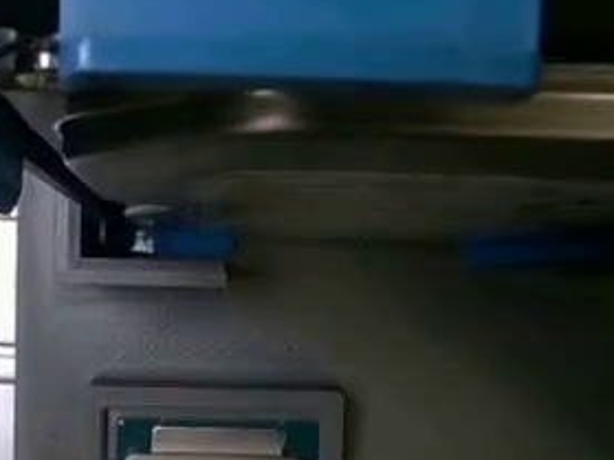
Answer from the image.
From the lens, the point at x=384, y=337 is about 8 inches away.
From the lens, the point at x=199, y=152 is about 3 inches away.
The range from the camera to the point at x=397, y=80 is 2 inches.
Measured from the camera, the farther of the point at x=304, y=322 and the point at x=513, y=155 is the point at x=304, y=322.
